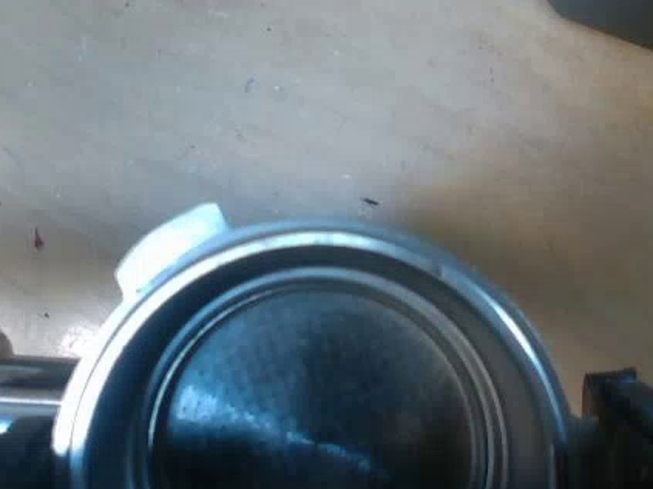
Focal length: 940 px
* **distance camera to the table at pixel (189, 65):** 11 in
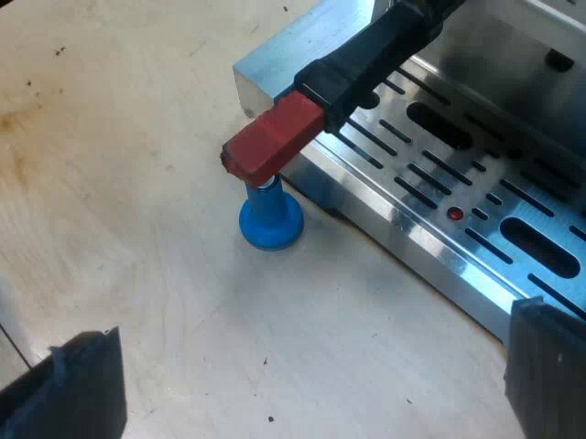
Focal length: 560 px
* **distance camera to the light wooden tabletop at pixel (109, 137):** 20 in
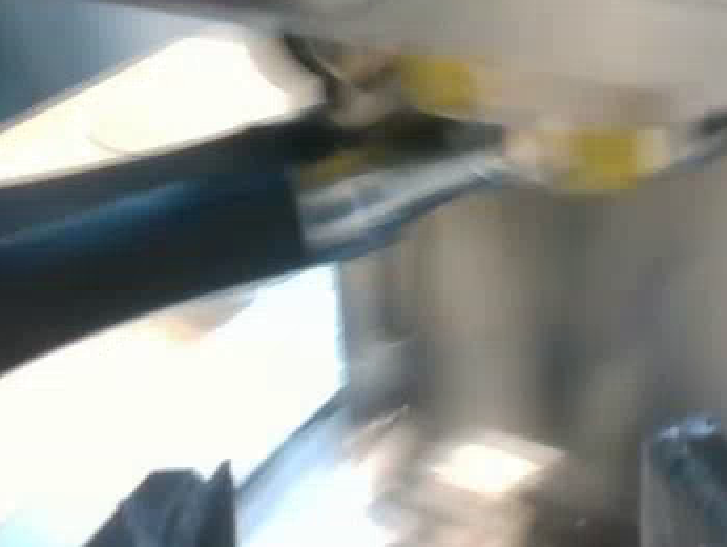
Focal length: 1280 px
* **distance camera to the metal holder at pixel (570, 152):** 9 in
